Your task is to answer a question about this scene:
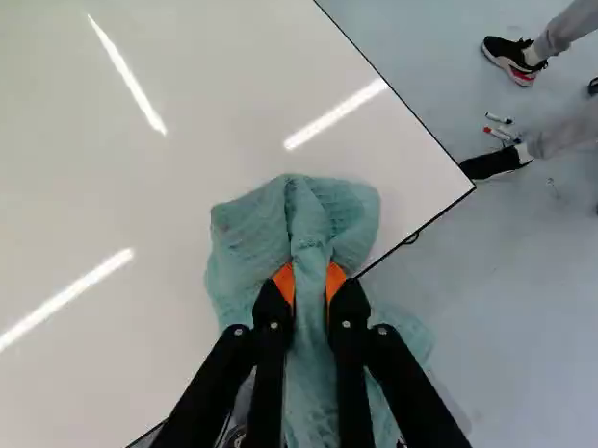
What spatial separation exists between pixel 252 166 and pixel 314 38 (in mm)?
155

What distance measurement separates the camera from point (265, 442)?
0.076 metres

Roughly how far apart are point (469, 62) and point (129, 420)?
1662 millimetres

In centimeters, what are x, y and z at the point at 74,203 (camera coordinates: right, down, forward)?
(-22.3, -2.0, 23.4)

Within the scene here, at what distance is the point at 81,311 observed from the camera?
0.709ft

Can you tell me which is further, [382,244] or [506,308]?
[506,308]

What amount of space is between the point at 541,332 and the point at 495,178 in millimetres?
693

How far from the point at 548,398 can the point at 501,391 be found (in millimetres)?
219

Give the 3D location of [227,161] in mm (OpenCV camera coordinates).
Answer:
(-70, -62, 234)

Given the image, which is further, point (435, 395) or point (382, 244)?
point (382, 244)

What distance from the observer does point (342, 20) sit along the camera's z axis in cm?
118.0

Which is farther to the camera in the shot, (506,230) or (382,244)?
(506,230)

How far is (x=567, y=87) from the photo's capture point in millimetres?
1073

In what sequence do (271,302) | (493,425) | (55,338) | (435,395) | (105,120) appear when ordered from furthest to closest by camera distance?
(493,425), (105,120), (55,338), (271,302), (435,395)

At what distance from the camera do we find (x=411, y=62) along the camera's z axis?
1.128 m

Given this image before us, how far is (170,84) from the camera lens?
0.822ft

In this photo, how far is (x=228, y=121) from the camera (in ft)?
0.790

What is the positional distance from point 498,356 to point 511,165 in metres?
0.808

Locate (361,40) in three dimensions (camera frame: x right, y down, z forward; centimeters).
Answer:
(31.3, -91.4, 116.0)

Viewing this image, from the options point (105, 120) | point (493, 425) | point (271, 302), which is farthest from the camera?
point (493, 425)

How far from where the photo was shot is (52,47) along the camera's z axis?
0.872ft

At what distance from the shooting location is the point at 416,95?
3.616 ft

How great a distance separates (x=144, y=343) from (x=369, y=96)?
1.051ft
